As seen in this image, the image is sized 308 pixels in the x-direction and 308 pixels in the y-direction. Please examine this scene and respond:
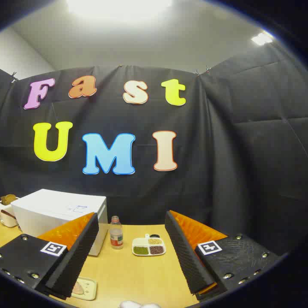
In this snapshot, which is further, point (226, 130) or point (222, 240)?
point (226, 130)

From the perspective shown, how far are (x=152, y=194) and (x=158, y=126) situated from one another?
20.61 inches

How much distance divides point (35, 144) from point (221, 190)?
1318mm

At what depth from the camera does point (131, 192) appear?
85.6 centimetres

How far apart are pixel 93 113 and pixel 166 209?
910 millimetres

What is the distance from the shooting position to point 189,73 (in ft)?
3.354

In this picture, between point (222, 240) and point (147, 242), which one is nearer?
point (222, 240)

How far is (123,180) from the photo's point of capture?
0.853 metres

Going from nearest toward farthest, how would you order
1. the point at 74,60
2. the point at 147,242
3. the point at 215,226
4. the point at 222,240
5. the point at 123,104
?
the point at 222,240
the point at 147,242
the point at 215,226
the point at 123,104
the point at 74,60

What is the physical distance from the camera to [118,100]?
2.878 feet

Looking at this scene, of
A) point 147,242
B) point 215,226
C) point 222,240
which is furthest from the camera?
point 215,226

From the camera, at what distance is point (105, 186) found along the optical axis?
0.825 m

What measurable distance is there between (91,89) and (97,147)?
0.509 meters

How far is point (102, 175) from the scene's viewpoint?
0.825 m

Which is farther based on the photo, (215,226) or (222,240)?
(215,226)

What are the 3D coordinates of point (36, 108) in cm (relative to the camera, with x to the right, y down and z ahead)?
(-88.8, -41.9, 71.6)

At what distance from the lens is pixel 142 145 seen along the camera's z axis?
0.894 m

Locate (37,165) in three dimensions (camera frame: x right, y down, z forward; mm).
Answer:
(-815, 89, 711)

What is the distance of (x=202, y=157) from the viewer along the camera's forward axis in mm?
945

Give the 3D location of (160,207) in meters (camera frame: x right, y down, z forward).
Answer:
(0.057, 0.417, 0.888)

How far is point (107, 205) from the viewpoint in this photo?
0.818m

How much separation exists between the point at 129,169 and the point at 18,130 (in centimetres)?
94.6

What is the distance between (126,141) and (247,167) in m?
0.775
